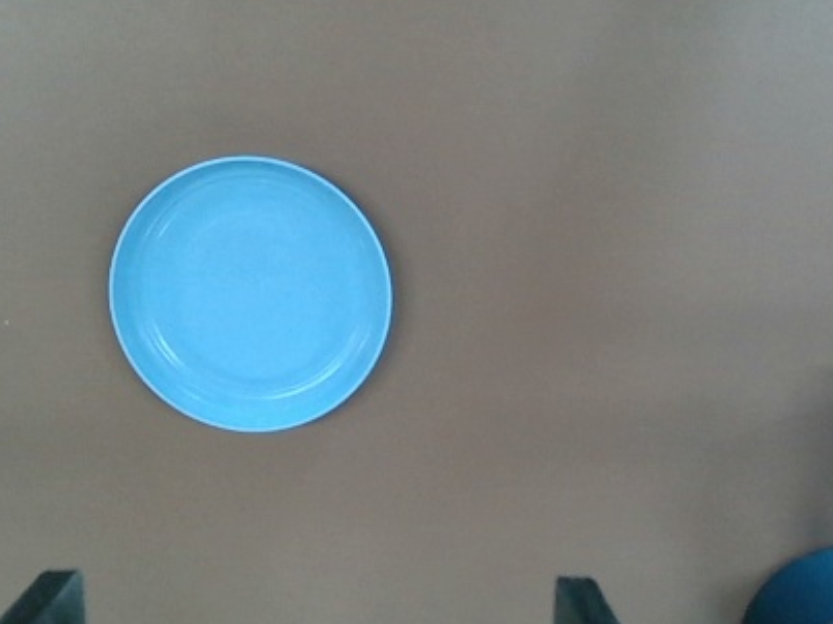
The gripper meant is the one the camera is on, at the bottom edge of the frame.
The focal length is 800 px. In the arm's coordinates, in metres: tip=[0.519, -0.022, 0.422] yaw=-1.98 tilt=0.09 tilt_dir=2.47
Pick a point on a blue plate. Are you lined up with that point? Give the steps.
Blue plate: at (253, 282)
Going straight down, the gripper lands at: (372, 269)
Offset right in the picture ≈ -0.086 m
Offset up in the picture ≈ -0.009 m
Picture right, in the arm's axes = (cos(yaw), sin(yaw)) = (cos(-1.98), sin(-1.98)) = (-0.398, -0.917)
Picture up, in the arm's axes = (-sin(yaw), cos(yaw)) = (0.917, -0.398)
Move = offset right × picture right + offset up × picture up = -0.086 × (-0.398, -0.917) + (-0.009) × (0.917, -0.398) = (0.026, 0.082) m
Target = tip + move = (0.519, -0.022) + (0.026, 0.082) = (0.545, 0.060) m
Distance to move = √(0.026² + 0.082²) = 0.086 m
Lined up (within 0.02 m)? 0.086 ≥ 0.02, so no
